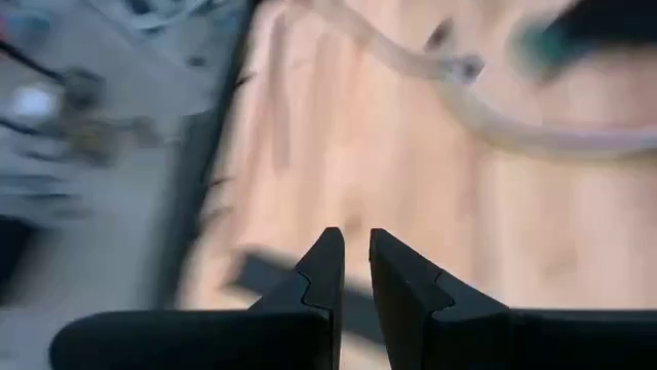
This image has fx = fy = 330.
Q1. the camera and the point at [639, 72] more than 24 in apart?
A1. No

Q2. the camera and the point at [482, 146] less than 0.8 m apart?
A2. Yes

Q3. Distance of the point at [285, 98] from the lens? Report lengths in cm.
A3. Close to 48.1 cm.

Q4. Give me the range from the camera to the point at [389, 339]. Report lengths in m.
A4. About 0.086 m from the camera.

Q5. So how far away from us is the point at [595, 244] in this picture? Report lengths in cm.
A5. It's roughly 27.7 cm from the lens.

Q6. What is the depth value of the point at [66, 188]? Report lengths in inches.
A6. I'd say 81.3 in.

